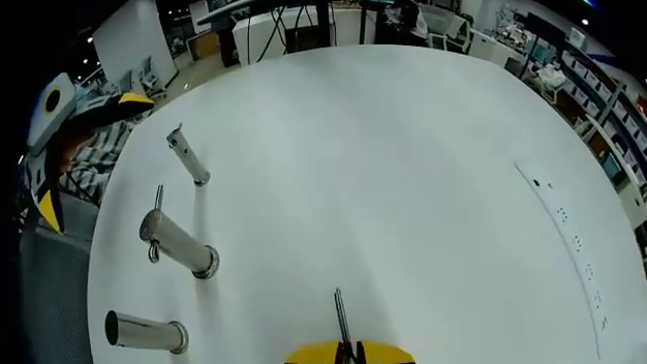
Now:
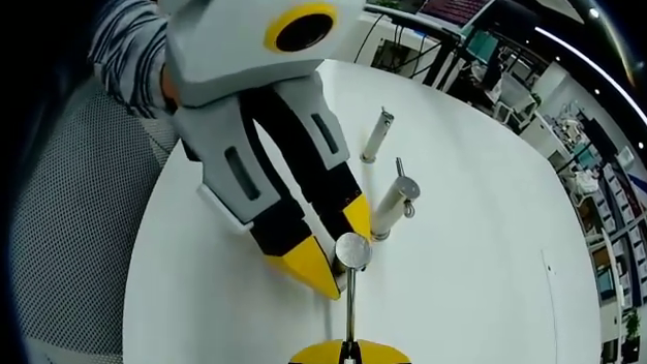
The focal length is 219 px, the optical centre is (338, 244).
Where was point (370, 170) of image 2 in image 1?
[204, 193]
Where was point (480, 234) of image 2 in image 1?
[378, 191]
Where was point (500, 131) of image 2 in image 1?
[417, 54]
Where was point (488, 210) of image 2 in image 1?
[394, 149]
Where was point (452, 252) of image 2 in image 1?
[319, 246]
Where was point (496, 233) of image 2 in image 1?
[416, 175]
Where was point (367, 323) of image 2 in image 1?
out of view
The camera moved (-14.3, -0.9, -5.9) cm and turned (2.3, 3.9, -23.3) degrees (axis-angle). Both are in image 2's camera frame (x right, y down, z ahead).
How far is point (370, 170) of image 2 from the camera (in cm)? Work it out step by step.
In image 1: (204, 193)
Lens distortion: too large to triangulate
Depth ≈ 22.8 cm
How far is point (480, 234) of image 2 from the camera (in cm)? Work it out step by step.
In image 1: (378, 191)
Lens distortion: too large to triangulate
Depth ≈ 23.2 cm
